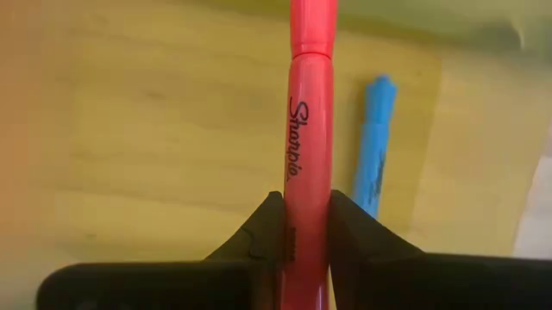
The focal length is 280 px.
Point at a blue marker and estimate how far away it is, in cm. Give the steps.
Position in the image: (380, 89)
Opposite edges: (361, 144), (386, 147)
Size in pixels = √((386 - 361)² + (147 - 144)²) = 25 px
True size ≈ 1.6 cm
Depth = focal length × true size / size in pixels = 280 × 1.6 / 25 = 17.9 cm
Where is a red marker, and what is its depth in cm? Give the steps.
Position in the image: (307, 189)
Opposite edges: (285, 154), (331, 155)
Size in pixels = √((331 - 285)² + (155 - 154)²) = 46 px
True size ≈ 1.6 cm
Depth = focal length × true size / size in pixels = 280 × 1.6 / 46 = 9.7 cm
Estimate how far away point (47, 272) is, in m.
0.18
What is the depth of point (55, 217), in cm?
17.6
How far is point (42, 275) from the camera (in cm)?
18.1
